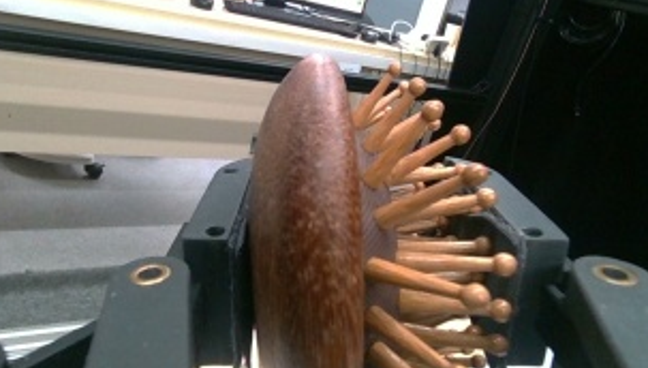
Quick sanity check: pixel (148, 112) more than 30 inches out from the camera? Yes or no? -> yes
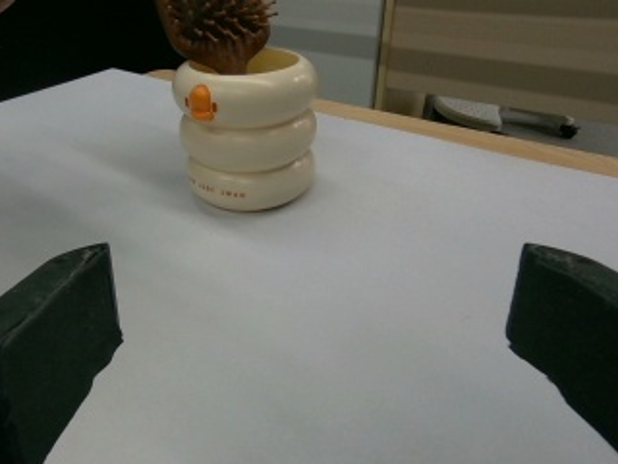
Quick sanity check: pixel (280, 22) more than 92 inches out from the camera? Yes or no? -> no
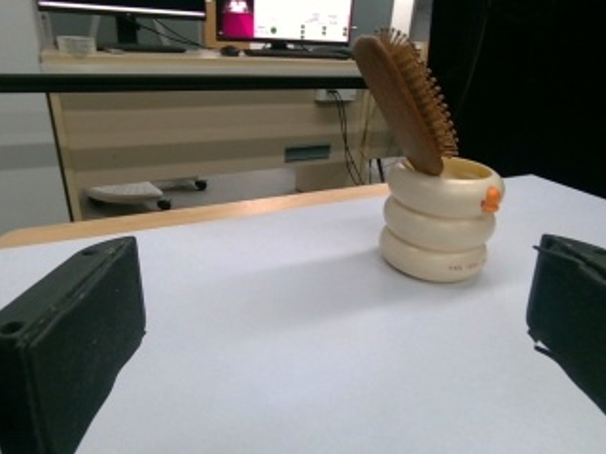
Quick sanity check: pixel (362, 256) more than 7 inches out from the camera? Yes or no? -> yes
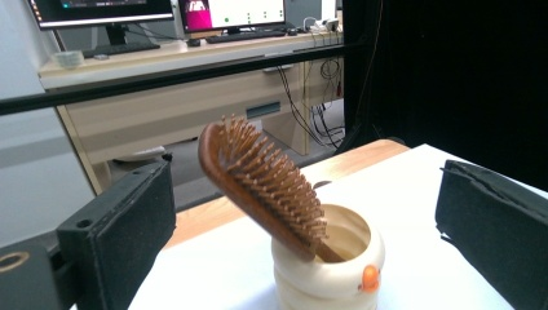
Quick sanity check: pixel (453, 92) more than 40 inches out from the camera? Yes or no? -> yes
